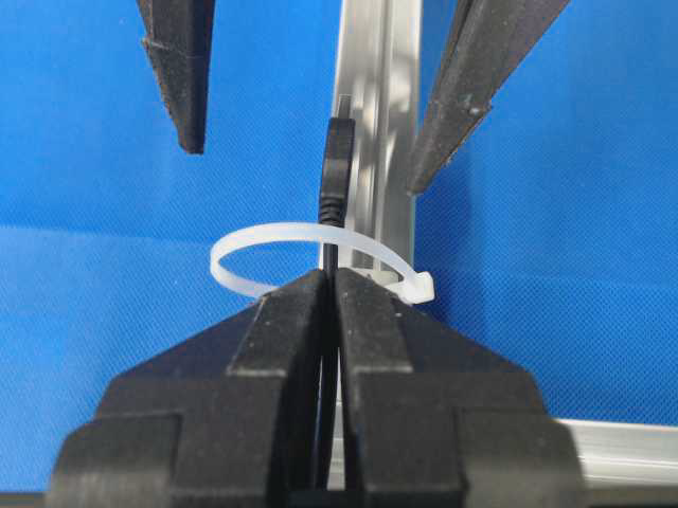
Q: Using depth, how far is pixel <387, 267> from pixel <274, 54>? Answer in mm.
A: approx. 120 mm
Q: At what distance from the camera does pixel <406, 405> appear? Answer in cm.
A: approx. 8 cm
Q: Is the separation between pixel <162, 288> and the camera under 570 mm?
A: yes
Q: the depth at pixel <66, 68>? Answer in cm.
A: approx. 28 cm
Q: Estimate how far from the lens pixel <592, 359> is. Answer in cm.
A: approx. 23 cm
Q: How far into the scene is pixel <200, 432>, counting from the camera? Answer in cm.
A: approx. 7 cm
